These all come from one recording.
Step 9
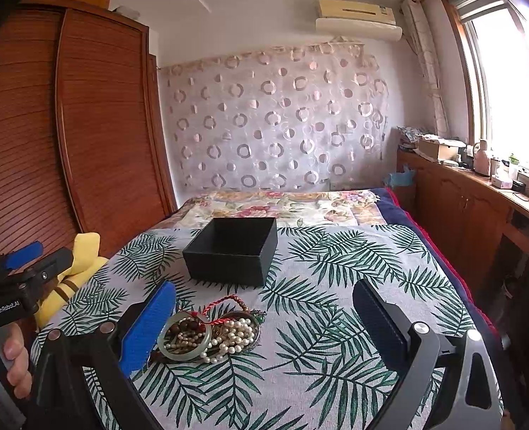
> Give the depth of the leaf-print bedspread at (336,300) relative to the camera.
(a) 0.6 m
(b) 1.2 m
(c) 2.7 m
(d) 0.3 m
d
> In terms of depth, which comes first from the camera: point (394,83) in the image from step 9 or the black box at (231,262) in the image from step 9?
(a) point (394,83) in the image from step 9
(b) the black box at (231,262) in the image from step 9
b
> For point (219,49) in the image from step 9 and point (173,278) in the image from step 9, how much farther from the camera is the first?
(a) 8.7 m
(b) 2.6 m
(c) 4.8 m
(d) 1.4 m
d
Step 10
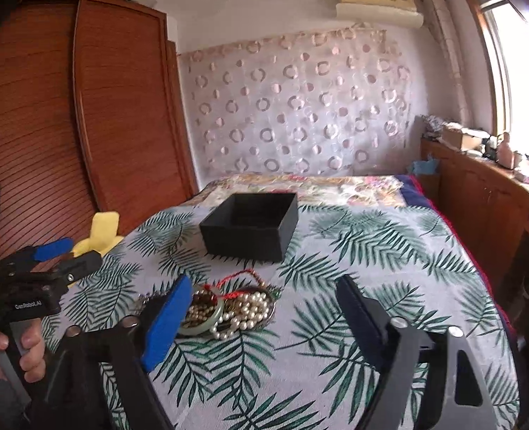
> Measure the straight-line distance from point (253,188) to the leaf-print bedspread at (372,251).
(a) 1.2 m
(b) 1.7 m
a
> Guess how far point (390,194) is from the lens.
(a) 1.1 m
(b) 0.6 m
a
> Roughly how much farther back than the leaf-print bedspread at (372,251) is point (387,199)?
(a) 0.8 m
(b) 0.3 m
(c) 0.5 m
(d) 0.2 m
a
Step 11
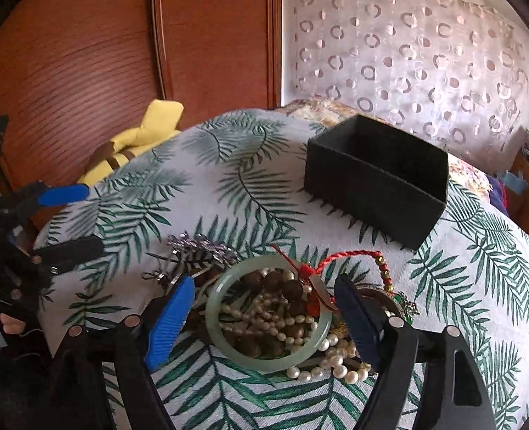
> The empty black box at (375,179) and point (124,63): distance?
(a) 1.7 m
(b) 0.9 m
b
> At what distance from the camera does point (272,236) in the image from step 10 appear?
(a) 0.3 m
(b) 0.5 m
a
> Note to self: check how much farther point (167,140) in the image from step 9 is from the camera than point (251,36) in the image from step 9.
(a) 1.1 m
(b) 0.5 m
b
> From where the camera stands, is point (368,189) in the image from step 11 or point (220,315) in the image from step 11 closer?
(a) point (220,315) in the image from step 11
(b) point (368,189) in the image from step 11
a
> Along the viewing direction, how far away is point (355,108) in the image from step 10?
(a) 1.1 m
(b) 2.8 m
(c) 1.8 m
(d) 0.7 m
c
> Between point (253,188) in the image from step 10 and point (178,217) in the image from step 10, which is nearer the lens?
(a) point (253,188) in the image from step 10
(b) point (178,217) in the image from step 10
b
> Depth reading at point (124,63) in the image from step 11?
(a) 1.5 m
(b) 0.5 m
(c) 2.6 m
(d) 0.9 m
b
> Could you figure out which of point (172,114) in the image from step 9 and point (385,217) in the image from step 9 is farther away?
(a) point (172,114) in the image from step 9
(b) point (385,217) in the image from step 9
a
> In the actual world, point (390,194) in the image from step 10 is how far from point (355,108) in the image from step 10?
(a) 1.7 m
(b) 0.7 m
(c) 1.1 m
c
